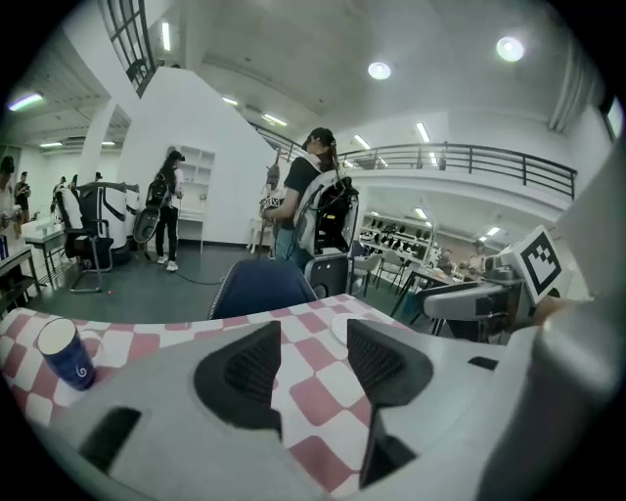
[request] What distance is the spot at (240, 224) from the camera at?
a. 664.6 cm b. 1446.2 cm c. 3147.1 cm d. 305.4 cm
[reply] d. 305.4 cm
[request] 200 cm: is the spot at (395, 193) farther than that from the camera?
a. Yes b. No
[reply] a. Yes
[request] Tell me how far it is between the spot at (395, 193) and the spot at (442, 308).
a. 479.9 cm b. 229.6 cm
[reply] a. 479.9 cm
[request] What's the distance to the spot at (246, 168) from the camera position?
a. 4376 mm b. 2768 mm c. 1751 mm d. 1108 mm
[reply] b. 2768 mm
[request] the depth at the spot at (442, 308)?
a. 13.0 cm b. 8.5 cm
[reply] a. 13.0 cm
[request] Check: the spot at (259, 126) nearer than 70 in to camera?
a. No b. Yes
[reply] a. No
